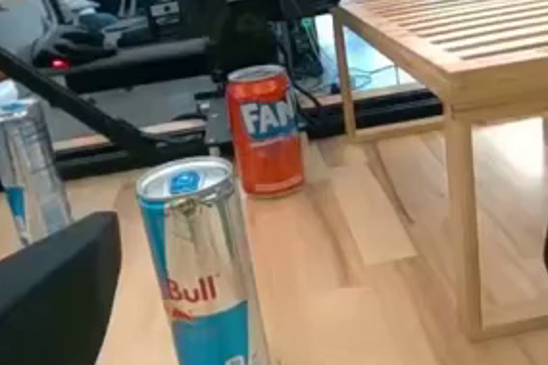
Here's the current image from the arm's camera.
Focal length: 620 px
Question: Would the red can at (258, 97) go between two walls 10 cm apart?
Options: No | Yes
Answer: Yes

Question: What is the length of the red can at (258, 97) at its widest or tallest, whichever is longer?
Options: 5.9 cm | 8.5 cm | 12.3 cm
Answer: 12.3 cm

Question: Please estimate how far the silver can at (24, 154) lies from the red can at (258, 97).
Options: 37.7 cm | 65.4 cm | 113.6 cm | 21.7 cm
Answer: 21.7 cm

